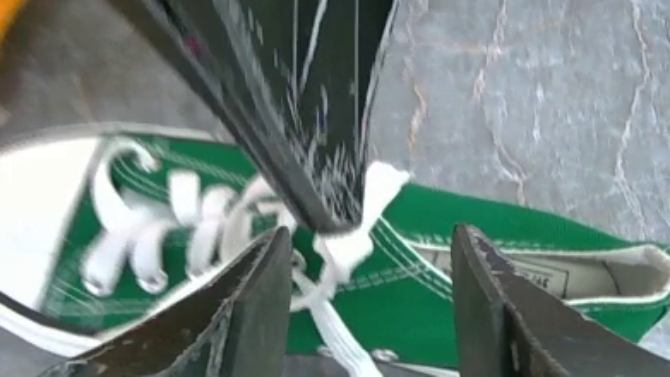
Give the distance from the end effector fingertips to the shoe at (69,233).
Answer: Around 13.3 centimeters
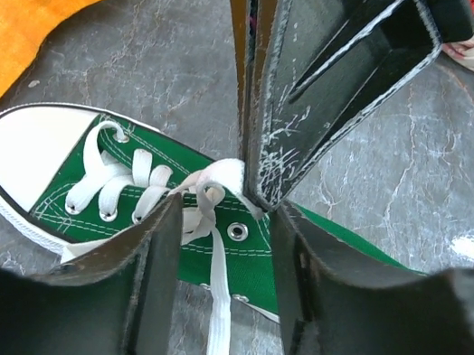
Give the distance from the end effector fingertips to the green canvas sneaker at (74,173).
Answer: Around 9.2 centimeters
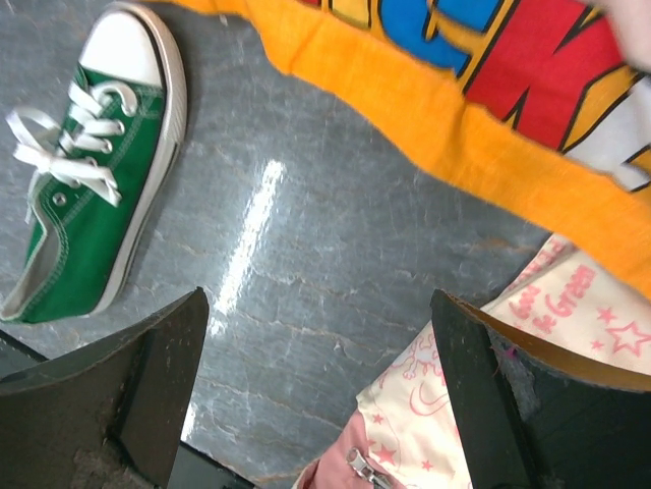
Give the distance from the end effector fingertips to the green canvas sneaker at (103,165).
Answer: Around 24.6 centimeters
